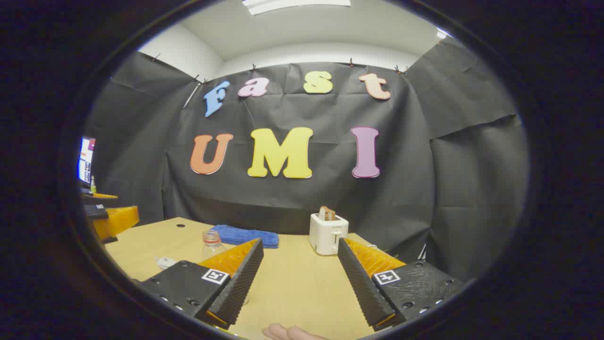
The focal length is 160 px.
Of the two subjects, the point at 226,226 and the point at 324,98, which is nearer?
the point at 226,226

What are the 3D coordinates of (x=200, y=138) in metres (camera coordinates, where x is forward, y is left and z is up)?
(0.880, 0.734, 0.291)

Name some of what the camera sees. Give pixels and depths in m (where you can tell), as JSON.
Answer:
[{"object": "bottle", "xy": [211, 243], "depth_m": 0.191}, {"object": "teapot", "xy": [165, 262]}]

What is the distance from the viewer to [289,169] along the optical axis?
2.470 ft

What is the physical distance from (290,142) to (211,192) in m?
0.572

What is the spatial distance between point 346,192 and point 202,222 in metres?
0.892

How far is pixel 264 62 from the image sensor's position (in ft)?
3.374

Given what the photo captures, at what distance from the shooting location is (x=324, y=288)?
0.292m

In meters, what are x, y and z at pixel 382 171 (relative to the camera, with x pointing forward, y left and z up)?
(0.673, -0.392, 0.012)

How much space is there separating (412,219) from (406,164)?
0.323 m

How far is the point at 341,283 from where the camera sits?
31.0cm

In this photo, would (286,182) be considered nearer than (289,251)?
No

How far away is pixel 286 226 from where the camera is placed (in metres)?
0.738

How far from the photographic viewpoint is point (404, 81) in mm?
666

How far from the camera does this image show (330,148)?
741mm

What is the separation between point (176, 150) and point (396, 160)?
59.53 inches

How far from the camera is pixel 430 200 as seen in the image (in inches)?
22.26

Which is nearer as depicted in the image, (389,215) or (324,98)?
(389,215)
